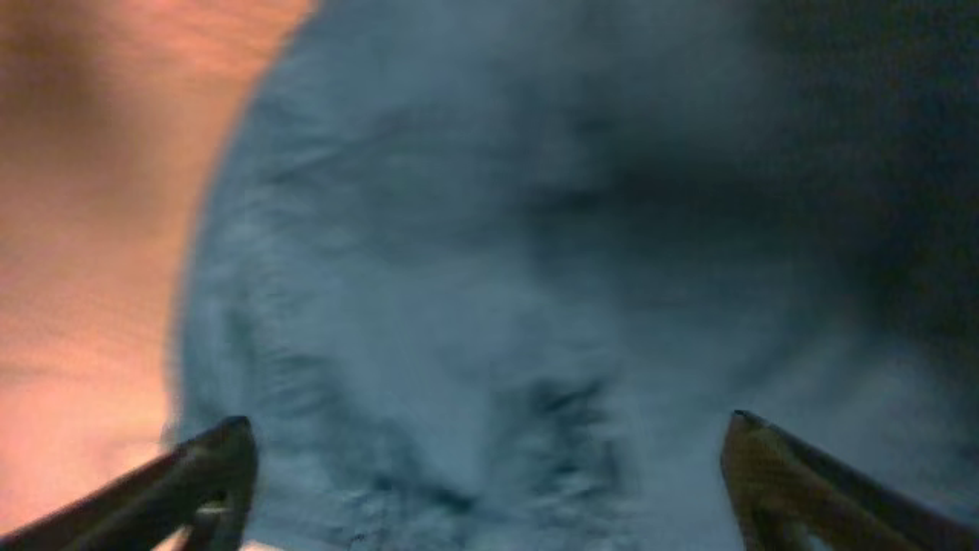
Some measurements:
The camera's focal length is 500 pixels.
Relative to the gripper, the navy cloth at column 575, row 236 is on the right.
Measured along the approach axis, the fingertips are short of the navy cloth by 15.3 centimeters.
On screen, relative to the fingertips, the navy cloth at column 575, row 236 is higher.
